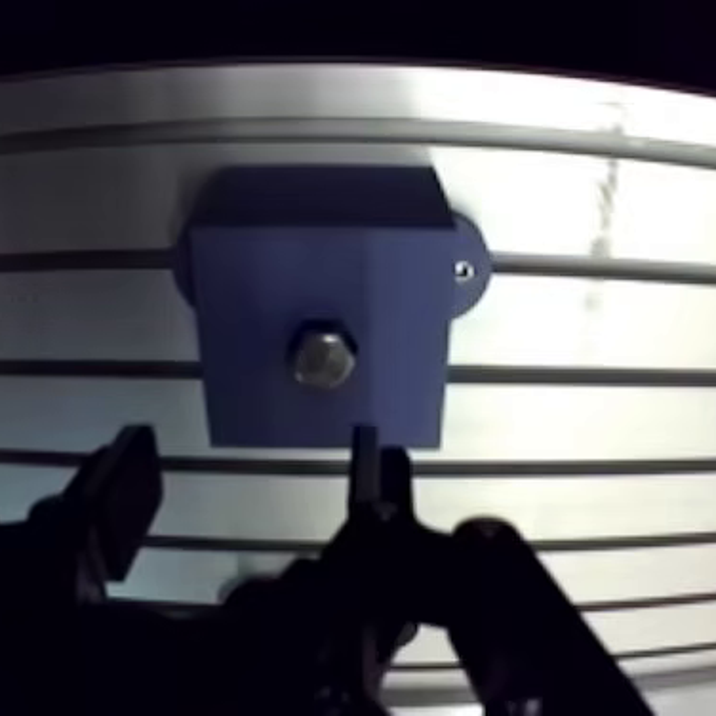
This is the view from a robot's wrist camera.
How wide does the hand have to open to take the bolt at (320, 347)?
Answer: 0.018m.
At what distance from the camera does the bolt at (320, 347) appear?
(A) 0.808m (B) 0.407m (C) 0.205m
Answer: C
